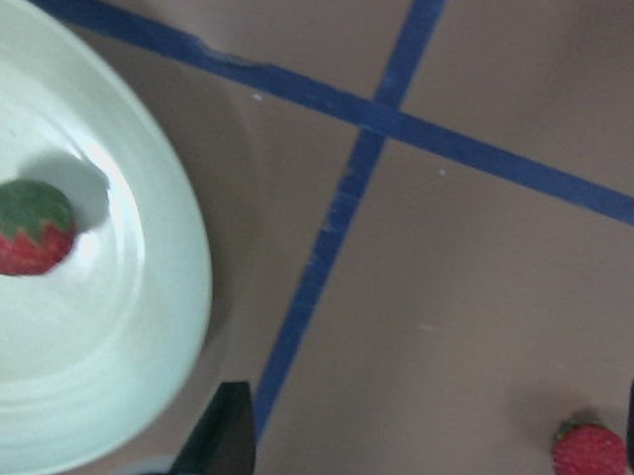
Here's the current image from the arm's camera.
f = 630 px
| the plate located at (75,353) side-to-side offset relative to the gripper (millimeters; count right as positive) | -135 |
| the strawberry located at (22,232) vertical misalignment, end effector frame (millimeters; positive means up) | 35 |
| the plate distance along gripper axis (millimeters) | 75 |
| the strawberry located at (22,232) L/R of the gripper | left |
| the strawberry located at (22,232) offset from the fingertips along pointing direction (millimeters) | 38 |
